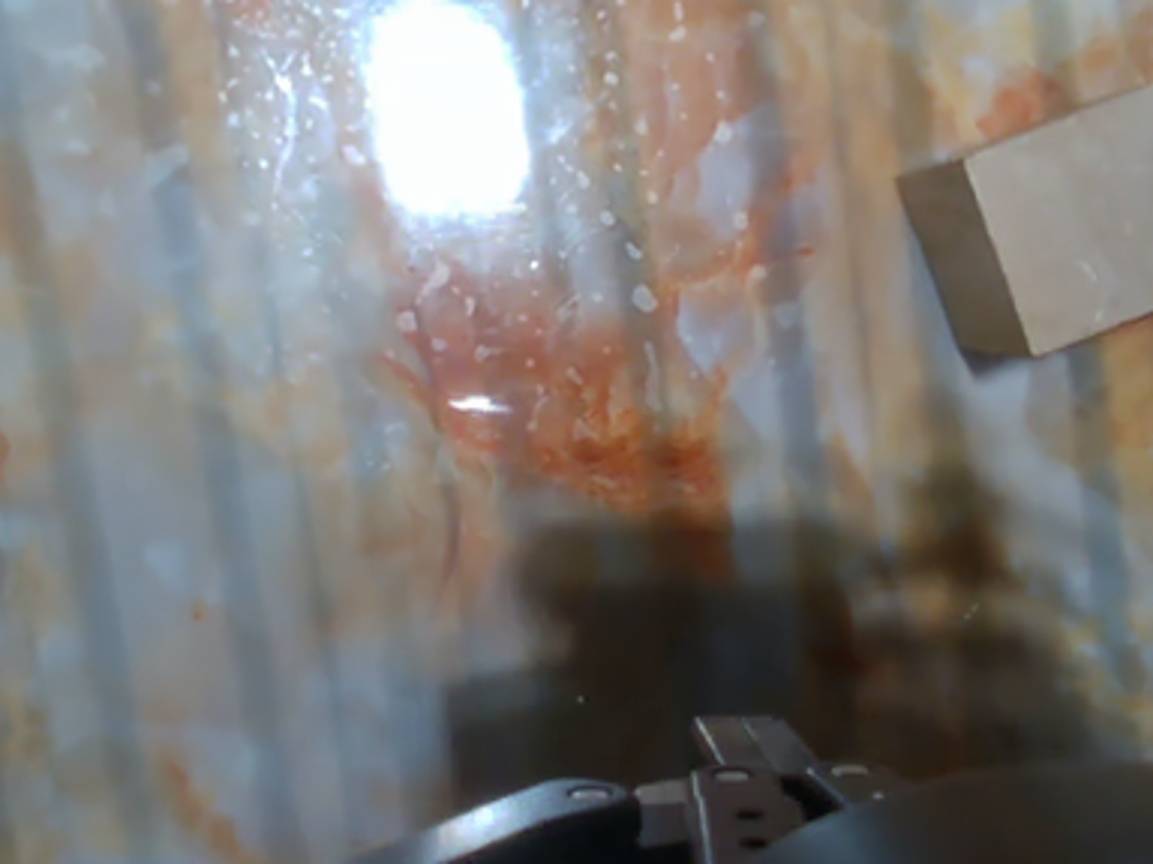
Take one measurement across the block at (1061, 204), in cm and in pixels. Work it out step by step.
Real size ≈ 5.7 cm
Endpoints: (1033, 130), (1108, 329)
Size in the image = √((1108 − 1033)² + (329 − 130)²) = 213 px
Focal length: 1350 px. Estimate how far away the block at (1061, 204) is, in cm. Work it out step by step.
Distance from the camera = focal length × real size / size in the image = 1350 × 5.7 / 213 = 36.1 cm
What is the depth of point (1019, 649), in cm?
43.7
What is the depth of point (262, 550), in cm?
42.7
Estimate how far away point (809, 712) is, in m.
0.44
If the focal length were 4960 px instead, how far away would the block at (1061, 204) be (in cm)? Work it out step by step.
Distance from the camera = focal length × real size / size in the image = 4960 × 5.7 / 213 = 132.7 cm
